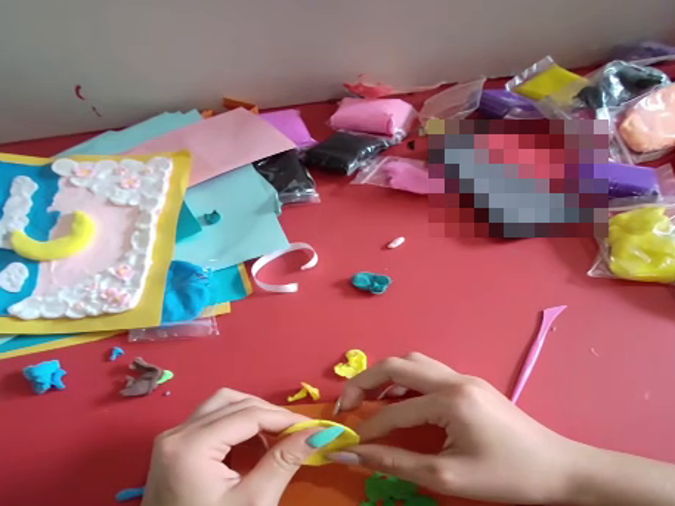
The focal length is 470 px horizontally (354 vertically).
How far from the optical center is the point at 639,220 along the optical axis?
326 mm

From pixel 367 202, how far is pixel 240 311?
0.519 ft

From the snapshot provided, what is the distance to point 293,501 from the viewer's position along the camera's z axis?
215mm

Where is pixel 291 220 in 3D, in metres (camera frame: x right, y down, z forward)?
(-0.036, -0.032, 0.399)

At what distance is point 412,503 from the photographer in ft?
0.67

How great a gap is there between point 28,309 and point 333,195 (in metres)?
0.26

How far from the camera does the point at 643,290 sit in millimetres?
306

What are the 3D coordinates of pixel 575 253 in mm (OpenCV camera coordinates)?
(167, 2, 335)

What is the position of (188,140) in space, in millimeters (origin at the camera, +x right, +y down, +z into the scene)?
(-133, -127, 470)

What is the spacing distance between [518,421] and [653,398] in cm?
11.1

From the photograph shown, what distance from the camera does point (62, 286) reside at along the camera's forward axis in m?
0.35

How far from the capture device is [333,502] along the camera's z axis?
0.698 feet

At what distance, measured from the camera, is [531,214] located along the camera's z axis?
0.36 metres

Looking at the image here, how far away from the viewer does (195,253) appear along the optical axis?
1.218ft

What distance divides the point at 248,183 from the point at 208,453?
0.30 meters

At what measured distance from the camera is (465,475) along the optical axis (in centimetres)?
17.4
